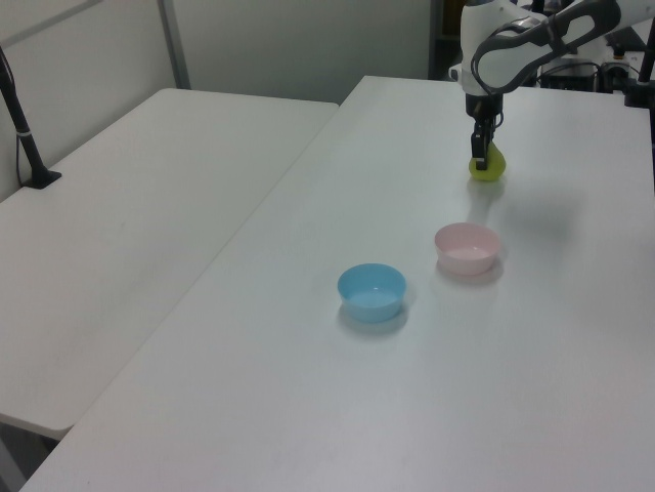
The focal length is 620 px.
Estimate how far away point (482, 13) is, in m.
1.133
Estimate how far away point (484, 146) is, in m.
1.277
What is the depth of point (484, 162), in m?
1.331
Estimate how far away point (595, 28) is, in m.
0.963
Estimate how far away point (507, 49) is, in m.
1.052
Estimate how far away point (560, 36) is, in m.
0.994
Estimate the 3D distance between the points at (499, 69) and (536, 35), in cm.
8.1
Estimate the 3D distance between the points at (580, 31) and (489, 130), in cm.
34.1
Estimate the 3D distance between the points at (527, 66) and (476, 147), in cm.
25.7
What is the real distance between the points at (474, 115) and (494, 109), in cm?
4.2
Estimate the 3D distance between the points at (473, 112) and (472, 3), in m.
0.216
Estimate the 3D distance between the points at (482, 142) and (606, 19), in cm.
36.4
